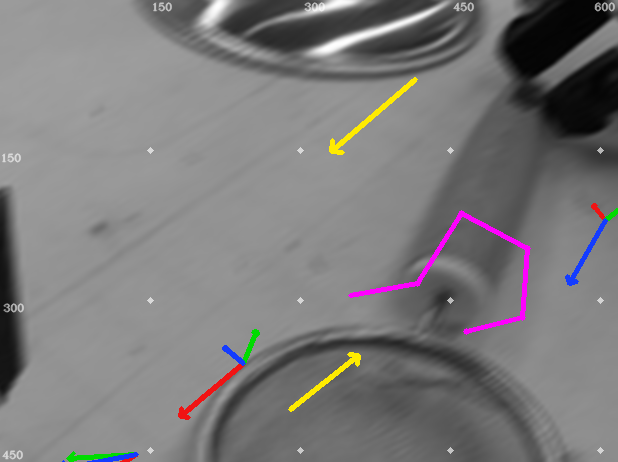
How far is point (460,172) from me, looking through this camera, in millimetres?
Approximately 235 millimetres
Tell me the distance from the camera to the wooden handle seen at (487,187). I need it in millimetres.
Approximately 228 millimetres
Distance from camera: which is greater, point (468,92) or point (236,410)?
Point (468,92)
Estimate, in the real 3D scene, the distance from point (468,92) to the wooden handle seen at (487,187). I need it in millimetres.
Approximately 87 millimetres
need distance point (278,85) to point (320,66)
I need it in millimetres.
Approximately 19 millimetres
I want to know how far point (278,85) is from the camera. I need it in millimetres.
Approximately 290 millimetres
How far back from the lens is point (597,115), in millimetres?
Approximately 268 millimetres
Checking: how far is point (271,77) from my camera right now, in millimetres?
Approximately 294 millimetres
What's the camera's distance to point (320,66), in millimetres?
Approximately 298 millimetres
